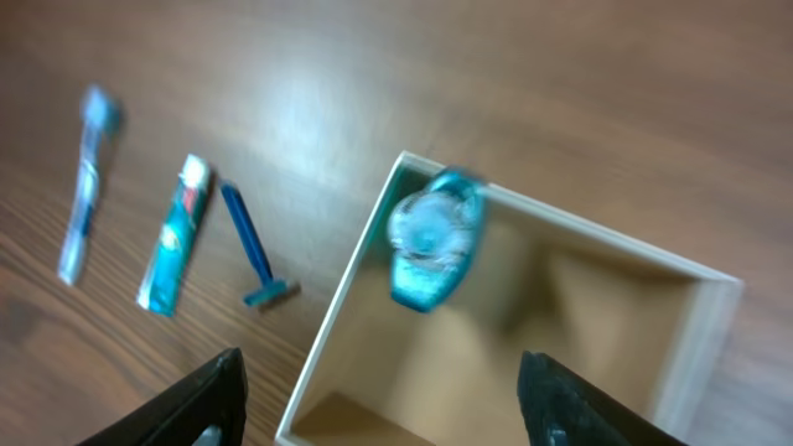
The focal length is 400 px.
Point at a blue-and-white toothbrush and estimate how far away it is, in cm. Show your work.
Pixel: (100, 107)
Opposite edges: (76, 280), (104, 91)
Span in pixels = √((104 − 76)² + (280 − 91)²) = 191 px
Actual span ≈ 19.4 cm
Distance from the camera = focal length × actual span / span in pixels = 400 × 19.4 / 191 = 40.6 cm
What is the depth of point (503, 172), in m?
0.33
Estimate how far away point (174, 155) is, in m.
0.39
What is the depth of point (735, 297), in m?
0.29
